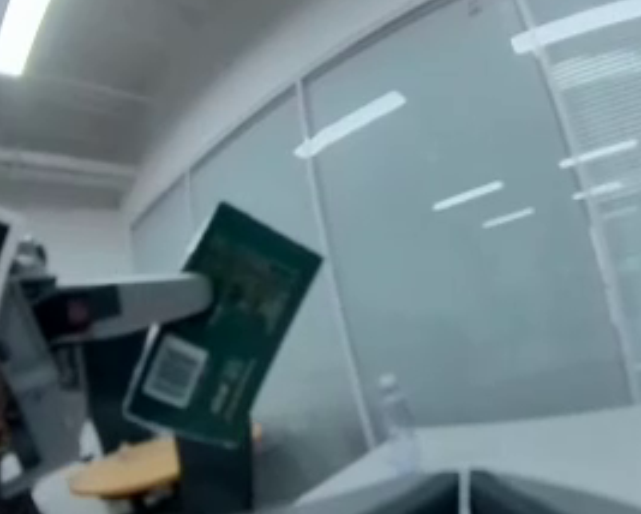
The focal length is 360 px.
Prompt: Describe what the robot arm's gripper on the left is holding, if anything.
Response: It is holding a dark green, flat rectangular item with a white label on it.

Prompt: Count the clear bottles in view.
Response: One bottle.

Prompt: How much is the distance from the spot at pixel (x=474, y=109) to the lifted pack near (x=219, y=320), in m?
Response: About 1.28 m

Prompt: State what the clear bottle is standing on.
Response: The clear bottle is standing on a white table.

